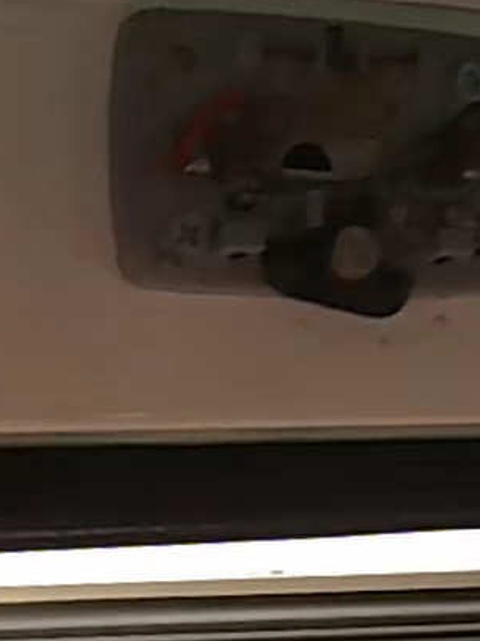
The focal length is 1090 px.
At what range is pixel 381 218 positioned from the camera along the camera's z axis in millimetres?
187

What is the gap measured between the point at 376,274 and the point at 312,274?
0.011 metres

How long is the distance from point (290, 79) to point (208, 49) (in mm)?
15

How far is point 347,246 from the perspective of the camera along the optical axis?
7.28 inches

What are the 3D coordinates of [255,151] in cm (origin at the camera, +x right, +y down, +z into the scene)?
(0.3, -2.9, 18.6)

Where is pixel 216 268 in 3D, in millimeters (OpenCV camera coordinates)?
(-4, -9, 184)

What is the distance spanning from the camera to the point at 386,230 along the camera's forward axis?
0.187 metres

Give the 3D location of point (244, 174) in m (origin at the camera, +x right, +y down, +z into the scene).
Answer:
(0.001, -0.025, 0.185)

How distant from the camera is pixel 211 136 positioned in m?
0.184

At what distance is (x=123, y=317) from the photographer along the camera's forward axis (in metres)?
0.202

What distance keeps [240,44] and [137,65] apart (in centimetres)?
1.8

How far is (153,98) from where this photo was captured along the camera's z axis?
0.598 feet

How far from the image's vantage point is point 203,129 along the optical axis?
18.3 centimetres

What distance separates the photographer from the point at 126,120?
183 mm

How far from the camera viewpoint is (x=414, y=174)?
7.80 inches

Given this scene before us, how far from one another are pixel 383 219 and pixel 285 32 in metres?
0.036

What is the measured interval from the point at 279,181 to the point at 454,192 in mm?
34
